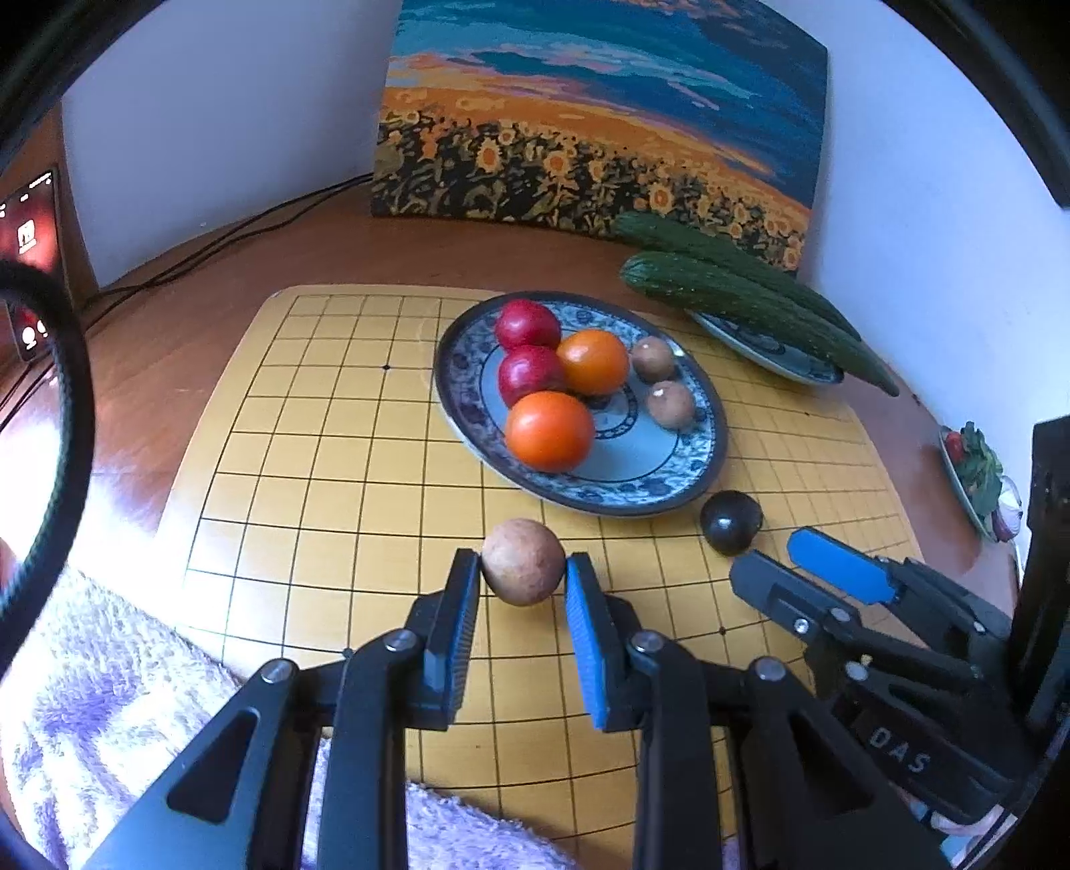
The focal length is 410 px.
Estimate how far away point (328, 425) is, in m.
0.168
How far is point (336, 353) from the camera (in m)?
0.196
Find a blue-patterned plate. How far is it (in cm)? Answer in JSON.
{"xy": [640, 469], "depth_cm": 17.8}
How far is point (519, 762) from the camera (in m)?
0.103
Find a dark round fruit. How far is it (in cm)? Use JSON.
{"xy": [729, 518], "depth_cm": 15.0}
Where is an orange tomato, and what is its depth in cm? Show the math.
Location: (548, 427)
Edge pixels: (506, 420), (592, 442)
Apparent size = sqrt((592 - 506)^2 + (442 - 420)^2) = 89 px
Physical size ≈ 3.4 cm
Distance from the camera = focal length * physical size / apparent size = 410 * 3.4 / 89 = 15.7 cm
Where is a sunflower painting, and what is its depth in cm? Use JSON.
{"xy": [548, 113], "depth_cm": 27.6}
